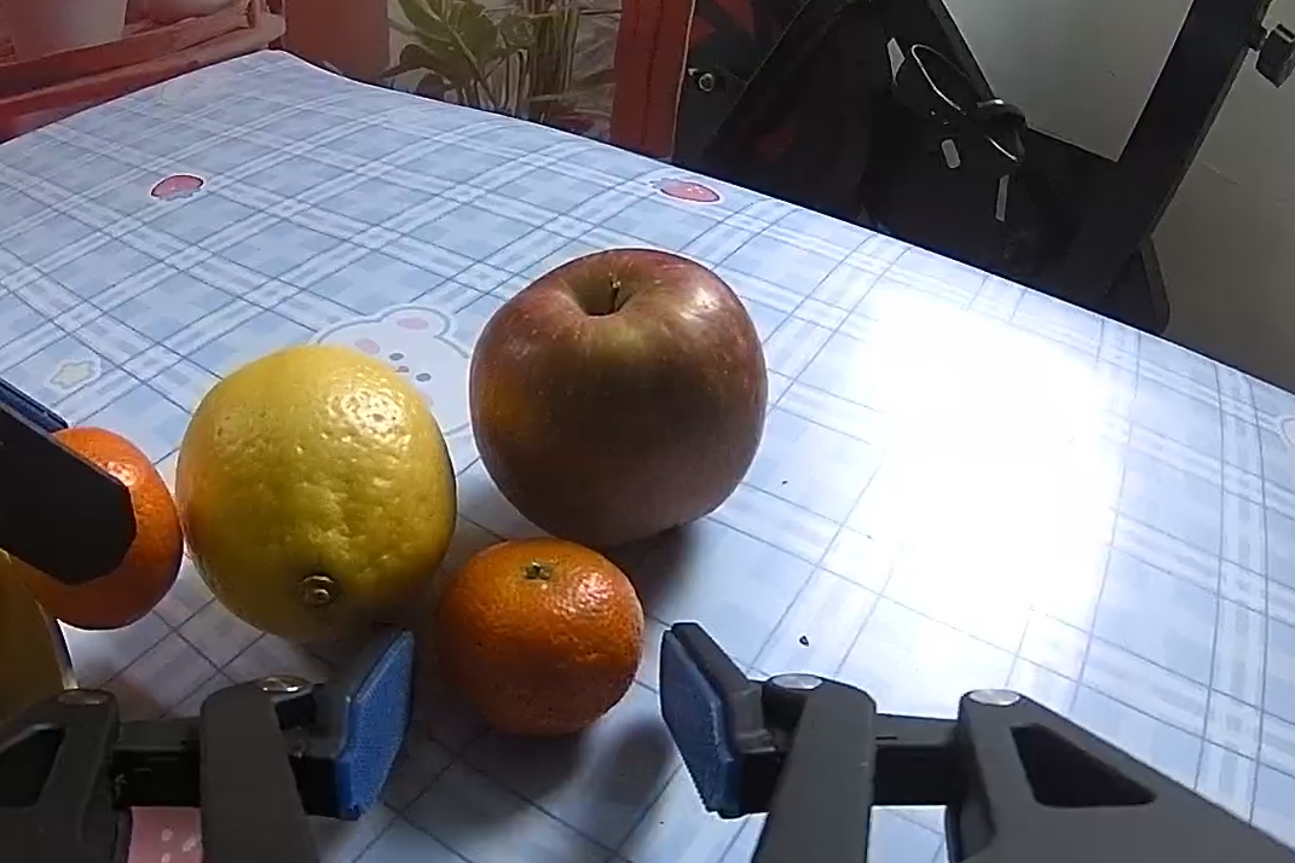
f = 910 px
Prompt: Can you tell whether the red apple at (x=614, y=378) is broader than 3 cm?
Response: Yep.

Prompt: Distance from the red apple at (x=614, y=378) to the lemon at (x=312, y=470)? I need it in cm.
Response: It comes to 5.8 cm.

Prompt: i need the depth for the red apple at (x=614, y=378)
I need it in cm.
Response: 16.8 cm.

